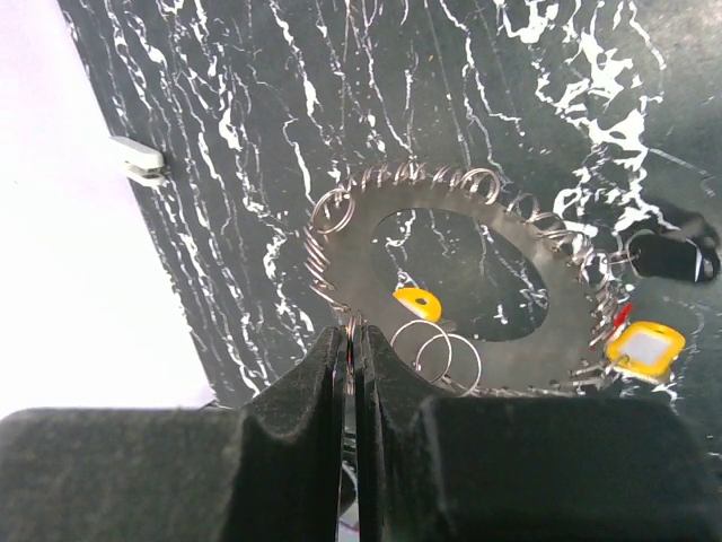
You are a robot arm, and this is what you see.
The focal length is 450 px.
Input: Ranking the point at (307,366) and the point at (282,285) by distance from the camera, which comes out farther?
Output: point at (282,285)
Input: Along the viewing direction, how far away is the point at (461,63)? Measure in cm. Digits only.
Output: 29.9
Input: Let me know the depth of the point at (428,63). Measure in cm. Digits only.
Output: 31.3
Input: Is the separation between the point at (164,281) and the camera under 50cm? True or false?
Output: false
Input: From the camera's point of view, which is nearer: the point at (202,265) or the point at (105,465)?
Output: point at (105,465)
Input: Work out how far the point at (282,285) is from the point at (461,63). Measure in cm. Digits only.
Output: 29.6
